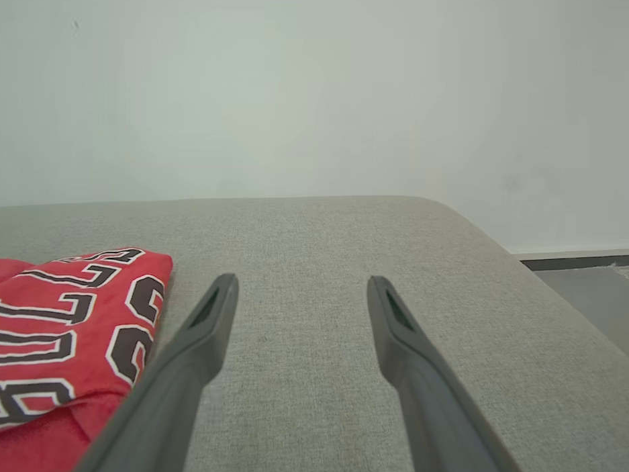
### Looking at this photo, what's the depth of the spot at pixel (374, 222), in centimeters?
The camera sees the spot at pixel (374, 222) at a depth of 41.2 cm.

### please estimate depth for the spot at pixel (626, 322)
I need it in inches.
The distance from the camera to the spot at pixel (626, 322) is 33.2 in.

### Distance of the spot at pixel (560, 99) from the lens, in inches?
The spot at pixel (560, 99) sits 29.7 in from the camera.

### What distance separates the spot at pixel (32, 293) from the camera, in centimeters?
The depth of the spot at pixel (32, 293) is 19.8 cm.

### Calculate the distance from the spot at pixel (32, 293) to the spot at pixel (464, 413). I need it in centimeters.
The real-world distance between the spot at pixel (32, 293) and the spot at pixel (464, 413) is approximately 24.6 cm.

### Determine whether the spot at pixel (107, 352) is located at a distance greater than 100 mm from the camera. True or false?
true

